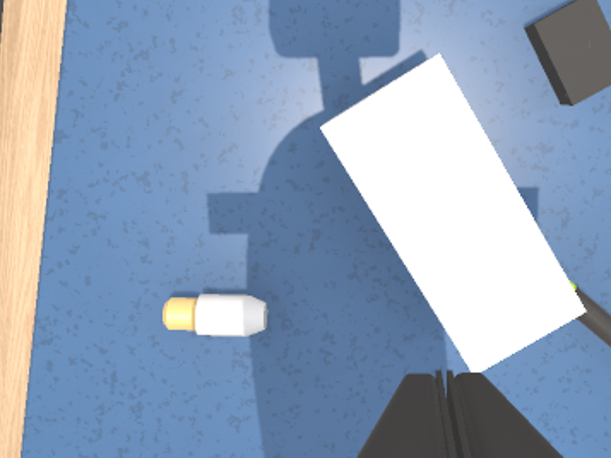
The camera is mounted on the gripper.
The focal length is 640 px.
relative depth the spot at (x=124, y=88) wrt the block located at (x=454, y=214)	55 mm
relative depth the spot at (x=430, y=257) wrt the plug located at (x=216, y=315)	-50 mm
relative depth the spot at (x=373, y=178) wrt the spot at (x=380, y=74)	-44 mm
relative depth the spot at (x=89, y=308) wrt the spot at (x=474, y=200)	78 mm
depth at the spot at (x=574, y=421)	278 mm
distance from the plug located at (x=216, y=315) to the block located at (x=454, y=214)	108 mm
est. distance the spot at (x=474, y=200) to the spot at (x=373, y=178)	35 mm
